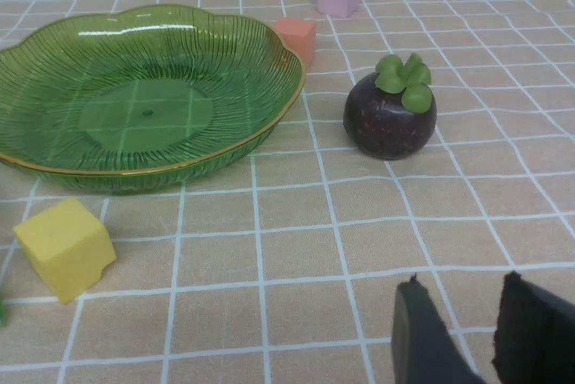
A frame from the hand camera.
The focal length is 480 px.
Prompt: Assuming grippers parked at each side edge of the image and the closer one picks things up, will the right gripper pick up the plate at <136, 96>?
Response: No.

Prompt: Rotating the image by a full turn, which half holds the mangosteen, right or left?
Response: Right.

